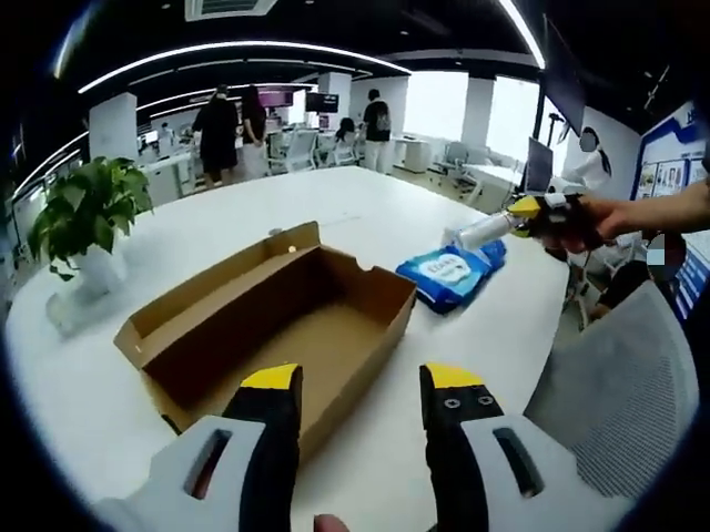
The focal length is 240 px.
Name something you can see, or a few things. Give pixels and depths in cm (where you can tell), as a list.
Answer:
- blue wet-wipe pack [450,274]: 38.8 cm
- potted plant [83,216]
- white table [465,333]: 32.5 cm
- cardboard shoe box [277,321]: 30.7 cm

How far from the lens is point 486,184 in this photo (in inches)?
88.12

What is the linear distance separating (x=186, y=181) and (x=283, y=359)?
3318 mm

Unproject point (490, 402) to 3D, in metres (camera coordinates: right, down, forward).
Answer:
(0.049, 0.054, 0.069)

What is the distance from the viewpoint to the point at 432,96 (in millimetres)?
4296

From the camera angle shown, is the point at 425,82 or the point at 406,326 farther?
the point at 425,82

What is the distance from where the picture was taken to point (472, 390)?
0.259ft

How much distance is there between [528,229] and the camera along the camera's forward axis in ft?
0.95

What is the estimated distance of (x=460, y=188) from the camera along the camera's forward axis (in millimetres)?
3854

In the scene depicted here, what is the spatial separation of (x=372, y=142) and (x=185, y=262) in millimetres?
3691

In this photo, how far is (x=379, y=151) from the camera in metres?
3.58

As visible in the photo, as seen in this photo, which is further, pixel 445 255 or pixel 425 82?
pixel 425 82

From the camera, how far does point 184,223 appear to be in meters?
0.57

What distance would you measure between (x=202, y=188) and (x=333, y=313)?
2.95 metres

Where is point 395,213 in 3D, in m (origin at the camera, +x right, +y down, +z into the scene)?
(0.096, -0.152, 0.689)

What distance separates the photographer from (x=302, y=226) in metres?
0.36

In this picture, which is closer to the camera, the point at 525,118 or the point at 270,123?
the point at 270,123

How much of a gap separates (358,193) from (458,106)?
4.92 meters
